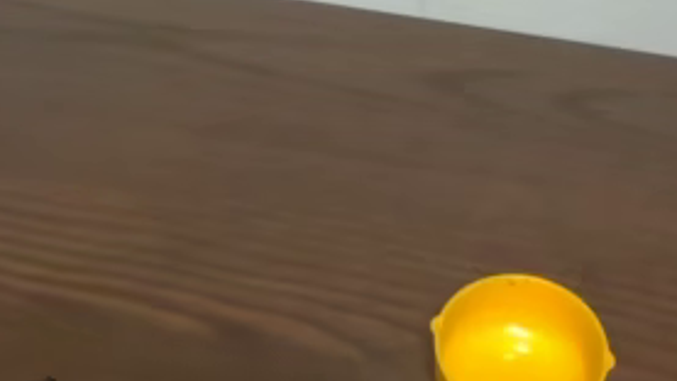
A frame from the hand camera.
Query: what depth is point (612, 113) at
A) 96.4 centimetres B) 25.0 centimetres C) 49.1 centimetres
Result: C
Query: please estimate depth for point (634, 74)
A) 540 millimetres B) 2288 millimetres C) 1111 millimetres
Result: A
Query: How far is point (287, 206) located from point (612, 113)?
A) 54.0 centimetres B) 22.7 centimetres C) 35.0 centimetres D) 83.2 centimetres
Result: B
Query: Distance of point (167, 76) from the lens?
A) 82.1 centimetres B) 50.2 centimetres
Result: B
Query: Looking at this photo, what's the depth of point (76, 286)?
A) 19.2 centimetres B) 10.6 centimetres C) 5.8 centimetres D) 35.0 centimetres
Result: D
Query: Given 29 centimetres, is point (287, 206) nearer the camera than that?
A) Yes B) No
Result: B
